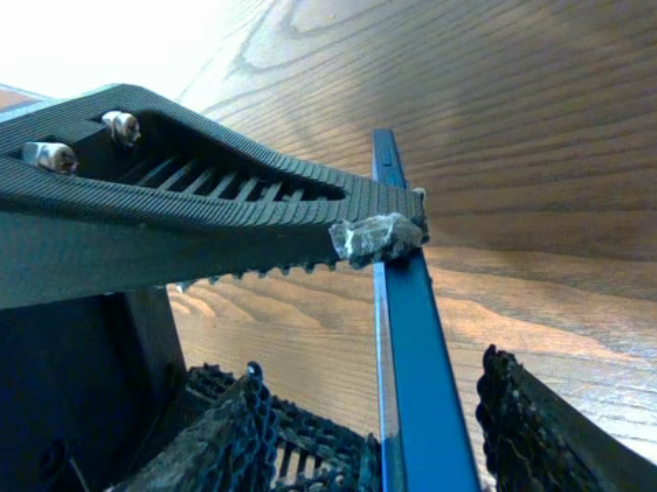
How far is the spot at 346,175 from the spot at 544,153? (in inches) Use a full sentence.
The straight-line distance between the spot at 346,175 and the spot at 544,153 is 5.2 inches.
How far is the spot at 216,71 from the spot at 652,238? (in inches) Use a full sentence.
The straight-line distance between the spot at 216,71 and the spot at 652,238 is 18.1 inches.
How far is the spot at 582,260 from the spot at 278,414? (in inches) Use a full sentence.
The straight-line distance between the spot at 582,260 and the spot at 278,414 is 5.0 inches.
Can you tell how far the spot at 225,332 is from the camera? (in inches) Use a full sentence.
The camera is separated from the spot at 225,332 by 15.7 inches.
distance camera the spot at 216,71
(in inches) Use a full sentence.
From where the picture was taken, the spot at 216,71 is about 19.5 inches away.
